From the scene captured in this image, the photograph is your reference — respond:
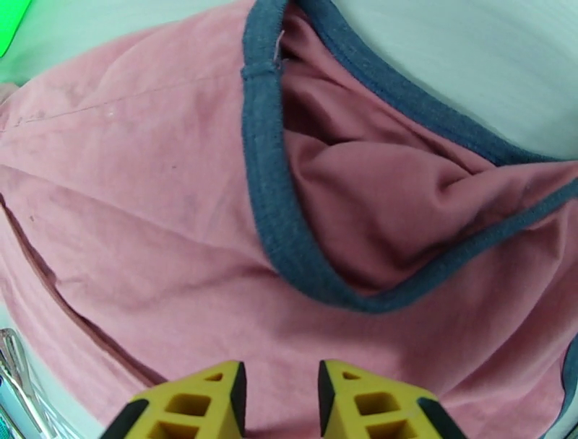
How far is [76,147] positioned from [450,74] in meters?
0.214

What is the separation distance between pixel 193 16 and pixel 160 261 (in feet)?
0.434

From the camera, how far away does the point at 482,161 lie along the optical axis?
0.335ft

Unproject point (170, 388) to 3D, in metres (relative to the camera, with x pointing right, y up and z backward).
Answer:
(-0.031, -0.044, -0.067)

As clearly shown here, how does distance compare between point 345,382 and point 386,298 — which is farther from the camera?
point 386,298

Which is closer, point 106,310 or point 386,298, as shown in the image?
point 386,298

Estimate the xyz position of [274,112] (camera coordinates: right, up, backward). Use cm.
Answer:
(-0.5, 4.1, -11.0)

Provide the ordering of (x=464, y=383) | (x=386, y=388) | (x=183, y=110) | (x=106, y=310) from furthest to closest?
(x=106, y=310) → (x=183, y=110) → (x=464, y=383) → (x=386, y=388)

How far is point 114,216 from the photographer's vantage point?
0.491 ft

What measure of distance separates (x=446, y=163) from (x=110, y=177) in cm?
16.7

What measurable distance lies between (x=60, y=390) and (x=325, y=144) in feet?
1.064

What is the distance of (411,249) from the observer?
0.355ft

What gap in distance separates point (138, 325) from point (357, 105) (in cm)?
15.8

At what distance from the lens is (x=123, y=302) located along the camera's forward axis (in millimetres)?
151

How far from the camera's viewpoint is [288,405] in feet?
0.427

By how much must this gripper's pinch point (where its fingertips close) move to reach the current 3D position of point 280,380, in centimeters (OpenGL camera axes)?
(-0.6, -2.6, -4.0)

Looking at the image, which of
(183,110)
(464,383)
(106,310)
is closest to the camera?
(464,383)

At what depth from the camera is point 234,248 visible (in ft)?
0.425

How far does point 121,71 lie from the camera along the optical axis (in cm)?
14.2

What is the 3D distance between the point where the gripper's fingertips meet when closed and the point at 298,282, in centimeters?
3.8

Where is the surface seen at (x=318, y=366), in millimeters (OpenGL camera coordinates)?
(14, -64, -125)

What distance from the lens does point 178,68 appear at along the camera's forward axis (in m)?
0.131

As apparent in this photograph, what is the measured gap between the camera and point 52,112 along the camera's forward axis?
16.7 centimetres

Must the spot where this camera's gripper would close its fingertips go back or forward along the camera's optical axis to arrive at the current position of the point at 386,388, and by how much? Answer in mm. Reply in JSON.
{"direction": "back", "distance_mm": 22}

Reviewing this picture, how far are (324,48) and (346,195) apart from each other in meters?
0.065

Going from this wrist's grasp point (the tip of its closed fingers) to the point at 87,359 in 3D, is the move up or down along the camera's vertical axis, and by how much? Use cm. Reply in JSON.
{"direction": "down", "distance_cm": 5.0}

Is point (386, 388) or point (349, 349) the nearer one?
point (386, 388)
